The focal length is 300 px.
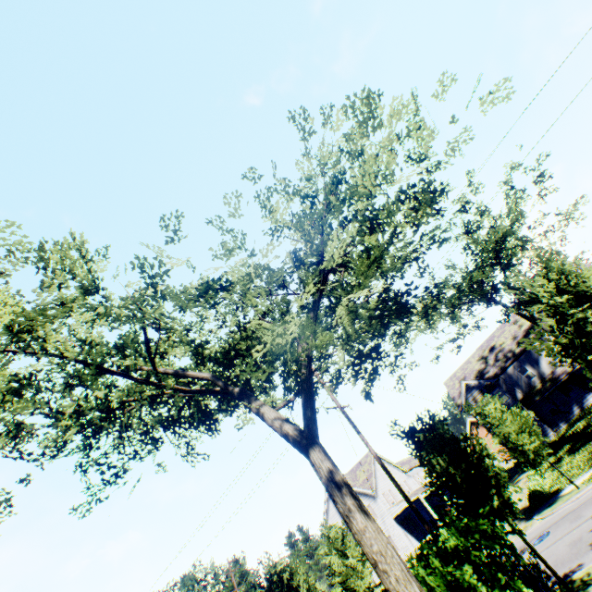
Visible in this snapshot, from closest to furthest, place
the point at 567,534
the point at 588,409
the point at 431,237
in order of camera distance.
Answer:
the point at 431,237, the point at 567,534, the point at 588,409

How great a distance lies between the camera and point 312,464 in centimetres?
582

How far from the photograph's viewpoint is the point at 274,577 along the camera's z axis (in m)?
15.4

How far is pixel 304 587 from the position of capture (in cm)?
1518

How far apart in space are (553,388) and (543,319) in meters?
17.1

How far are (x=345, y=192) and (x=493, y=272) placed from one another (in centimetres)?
2014

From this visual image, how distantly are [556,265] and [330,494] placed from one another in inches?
381

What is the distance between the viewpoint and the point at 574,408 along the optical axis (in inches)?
1150

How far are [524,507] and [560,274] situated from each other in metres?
20.5

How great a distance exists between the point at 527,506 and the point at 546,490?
5.55ft

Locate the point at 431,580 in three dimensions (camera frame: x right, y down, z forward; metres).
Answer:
(2.42, 5.09, 5.30)

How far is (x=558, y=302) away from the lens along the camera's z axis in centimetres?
990

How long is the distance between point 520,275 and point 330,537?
1011 inches

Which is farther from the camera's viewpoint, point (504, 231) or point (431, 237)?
point (504, 231)

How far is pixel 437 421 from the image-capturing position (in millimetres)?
11797

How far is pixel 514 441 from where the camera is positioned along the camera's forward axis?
1778 cm

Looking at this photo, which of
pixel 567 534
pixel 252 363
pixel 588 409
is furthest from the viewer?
pixel 588 409

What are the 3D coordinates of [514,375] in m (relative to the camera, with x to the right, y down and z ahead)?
(24.27, 8.78, 32.84)

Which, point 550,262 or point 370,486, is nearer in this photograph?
point 550,262

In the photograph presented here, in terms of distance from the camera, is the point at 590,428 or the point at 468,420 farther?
the point at 468,420

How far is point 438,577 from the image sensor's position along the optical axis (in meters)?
5.68

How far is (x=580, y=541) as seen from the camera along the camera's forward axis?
11398 millimetres

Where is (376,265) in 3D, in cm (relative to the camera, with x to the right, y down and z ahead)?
(163, -63, 601)
